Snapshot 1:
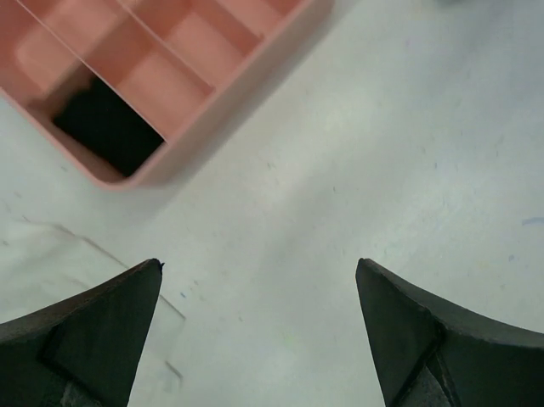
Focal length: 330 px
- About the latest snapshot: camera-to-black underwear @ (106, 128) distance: 327 millimetres.
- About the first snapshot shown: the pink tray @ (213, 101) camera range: 266 millimetres.
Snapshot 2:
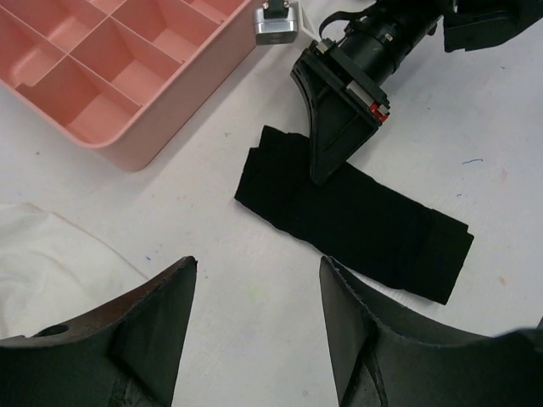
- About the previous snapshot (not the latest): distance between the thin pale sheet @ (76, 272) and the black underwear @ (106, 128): 149 millimetres.
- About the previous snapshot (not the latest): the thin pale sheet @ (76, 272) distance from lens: 333 millimetres.
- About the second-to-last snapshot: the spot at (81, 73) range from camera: 327 millimetres.
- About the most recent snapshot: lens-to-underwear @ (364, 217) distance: 339 millimetres.
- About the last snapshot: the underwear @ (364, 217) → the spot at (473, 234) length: 119 millimetres.
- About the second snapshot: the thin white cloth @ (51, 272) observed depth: 330 millimetres.
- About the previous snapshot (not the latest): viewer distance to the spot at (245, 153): 343 millimetres.
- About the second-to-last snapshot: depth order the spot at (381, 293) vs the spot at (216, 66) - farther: The spot at (216, 66).
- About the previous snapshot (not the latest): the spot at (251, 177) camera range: 341 millimetres.
